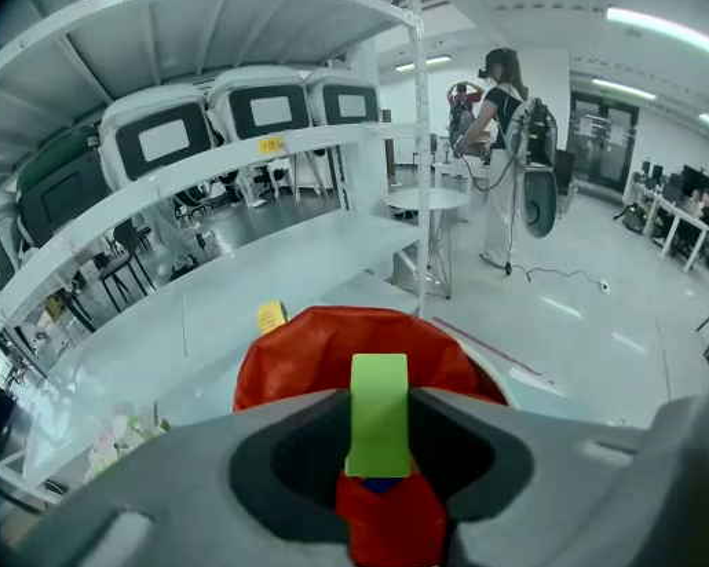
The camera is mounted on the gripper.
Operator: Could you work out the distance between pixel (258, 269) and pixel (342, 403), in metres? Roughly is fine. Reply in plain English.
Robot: Measured point to point, pixel (258, 269) and pixel (342, 403) are 0.76 metres apart.
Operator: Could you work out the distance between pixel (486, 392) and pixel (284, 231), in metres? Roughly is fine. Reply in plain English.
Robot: Measured point to point, pixel (486, 392) and pixel (284, 231) are 1.11 metres apart.
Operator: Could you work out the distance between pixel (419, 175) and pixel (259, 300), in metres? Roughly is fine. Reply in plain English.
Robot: Measured point to point, pixel (419, 175) and pixel (259, 300) are 0.76 metres apart.
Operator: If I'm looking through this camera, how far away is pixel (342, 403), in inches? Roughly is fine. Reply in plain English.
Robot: The range from the camera to pixel (342, 403) is 4 inches.
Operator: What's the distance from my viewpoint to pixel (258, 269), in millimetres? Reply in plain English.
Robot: The camera sees pixel (258, 269) at a depth of 762 millimetres.
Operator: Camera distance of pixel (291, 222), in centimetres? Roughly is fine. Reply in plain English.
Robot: In camera coordinates, pixel (291, 222) has a depth of 247 centimetres.
